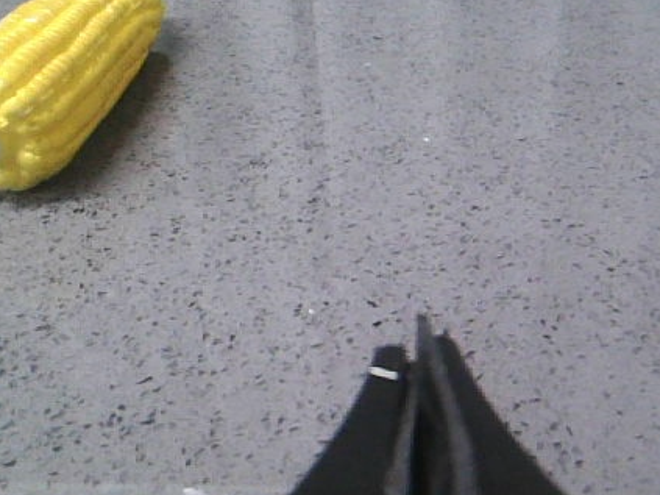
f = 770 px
Tell me the sideways offset of the corn relative to the end effector.
1. right: 5.1 inches
2. left: 5.1 inches
Answer: 2.
What forward advance puts the fingertips level with the corn?
1. 5.7 inches
2. 18.4 inches
3. 10.2 inches
Answer: 1.
